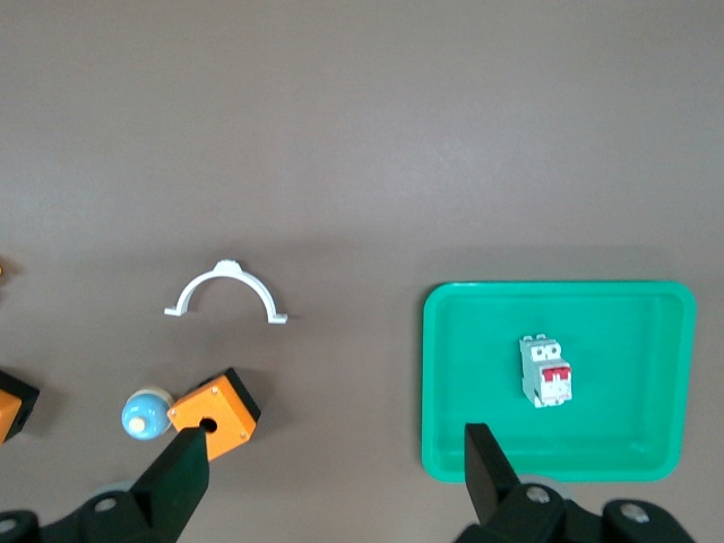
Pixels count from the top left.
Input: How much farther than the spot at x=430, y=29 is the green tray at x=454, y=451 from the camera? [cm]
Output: 7.7 centimetres
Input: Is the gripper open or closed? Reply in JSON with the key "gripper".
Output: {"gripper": "open"}
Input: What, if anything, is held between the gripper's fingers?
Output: Nothing
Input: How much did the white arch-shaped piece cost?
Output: Can't tell from the photo
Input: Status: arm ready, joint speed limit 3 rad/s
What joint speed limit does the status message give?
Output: The joint speed limit is 3 rad/s.
